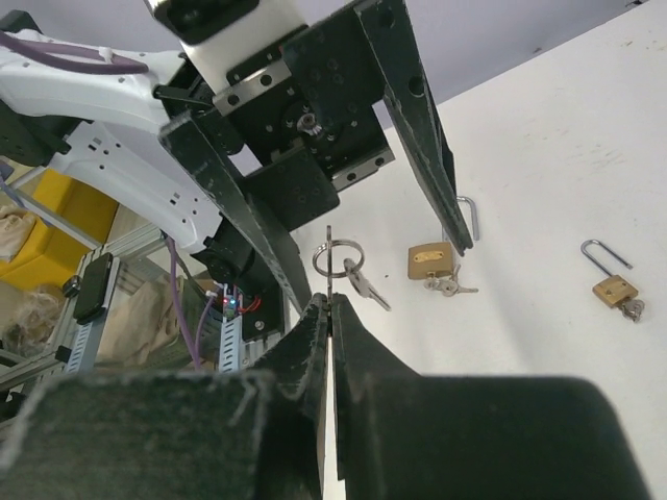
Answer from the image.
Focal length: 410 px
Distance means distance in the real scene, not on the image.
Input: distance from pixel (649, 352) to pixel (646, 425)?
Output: 6.7 cm
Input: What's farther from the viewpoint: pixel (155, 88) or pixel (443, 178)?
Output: pixel (155, 88)
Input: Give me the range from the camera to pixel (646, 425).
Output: 34.6 cm
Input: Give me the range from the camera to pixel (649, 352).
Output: 37.4 cm
